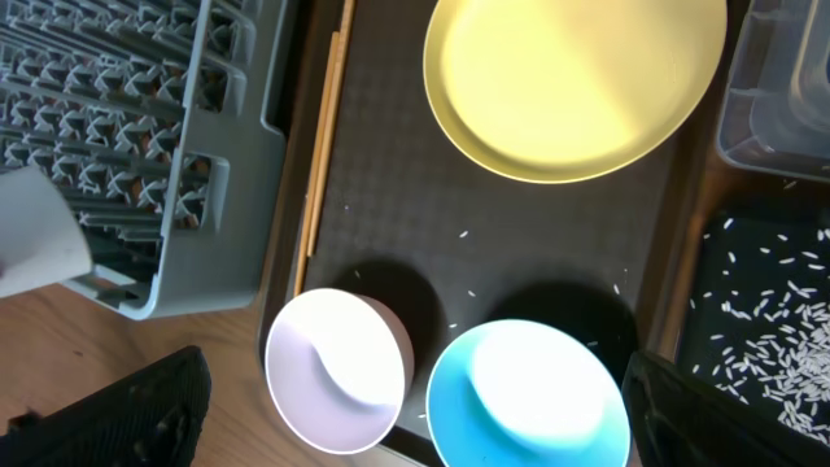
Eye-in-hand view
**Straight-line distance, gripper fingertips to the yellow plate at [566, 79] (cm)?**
around 26.1 centimeters

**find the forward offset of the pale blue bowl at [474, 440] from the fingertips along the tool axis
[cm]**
around 13.1 centimeters

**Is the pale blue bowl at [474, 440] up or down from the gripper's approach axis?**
down

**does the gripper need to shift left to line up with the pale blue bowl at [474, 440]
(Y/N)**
N

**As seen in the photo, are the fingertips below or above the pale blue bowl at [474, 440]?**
above

